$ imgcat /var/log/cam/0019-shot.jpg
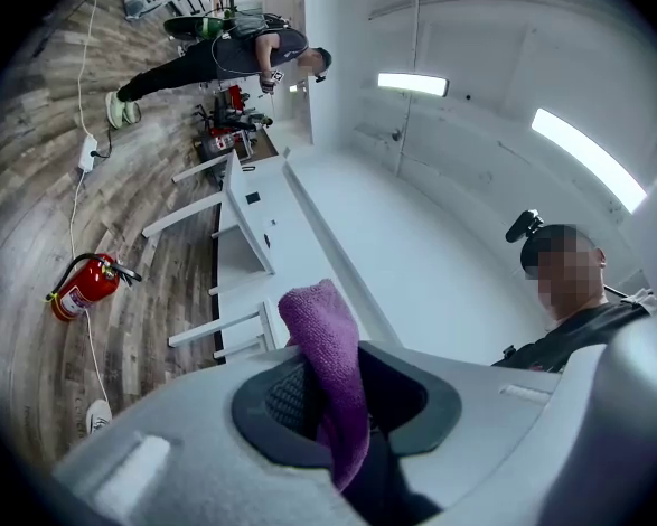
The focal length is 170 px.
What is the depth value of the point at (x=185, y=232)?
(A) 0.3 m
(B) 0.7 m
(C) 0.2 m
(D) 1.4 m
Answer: D
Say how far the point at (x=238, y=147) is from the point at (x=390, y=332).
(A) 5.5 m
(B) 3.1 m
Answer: A
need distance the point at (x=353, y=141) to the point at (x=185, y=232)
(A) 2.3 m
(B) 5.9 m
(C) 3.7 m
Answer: C
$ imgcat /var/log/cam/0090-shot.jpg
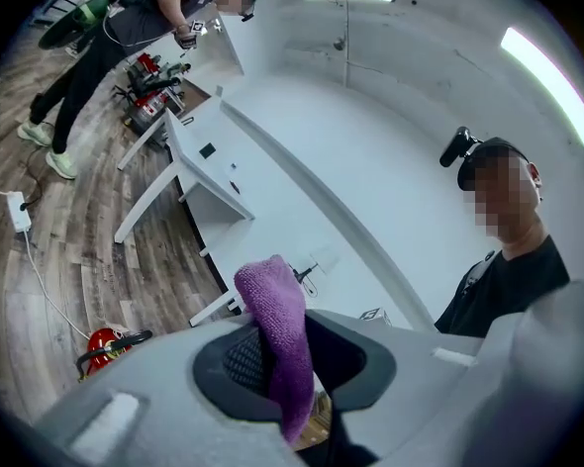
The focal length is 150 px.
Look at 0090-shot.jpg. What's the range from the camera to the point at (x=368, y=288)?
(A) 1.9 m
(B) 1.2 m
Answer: B
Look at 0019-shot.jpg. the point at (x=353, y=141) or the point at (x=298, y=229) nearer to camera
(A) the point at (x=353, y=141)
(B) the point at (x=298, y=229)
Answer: B
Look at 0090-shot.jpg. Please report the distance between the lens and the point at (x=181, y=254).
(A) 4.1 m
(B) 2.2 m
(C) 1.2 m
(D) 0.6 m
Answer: C
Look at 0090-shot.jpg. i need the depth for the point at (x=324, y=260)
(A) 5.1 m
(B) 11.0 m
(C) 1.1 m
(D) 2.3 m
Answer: C
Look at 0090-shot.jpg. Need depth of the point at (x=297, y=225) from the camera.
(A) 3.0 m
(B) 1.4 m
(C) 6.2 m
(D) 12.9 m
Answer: B
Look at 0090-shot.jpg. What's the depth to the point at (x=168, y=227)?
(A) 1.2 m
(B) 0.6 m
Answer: A
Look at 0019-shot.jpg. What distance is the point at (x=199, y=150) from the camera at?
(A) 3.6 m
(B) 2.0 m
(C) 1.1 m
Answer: B
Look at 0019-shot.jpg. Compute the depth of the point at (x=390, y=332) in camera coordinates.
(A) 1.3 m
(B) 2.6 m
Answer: A
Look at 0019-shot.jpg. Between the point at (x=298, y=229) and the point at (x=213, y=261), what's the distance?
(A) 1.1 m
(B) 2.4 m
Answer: A
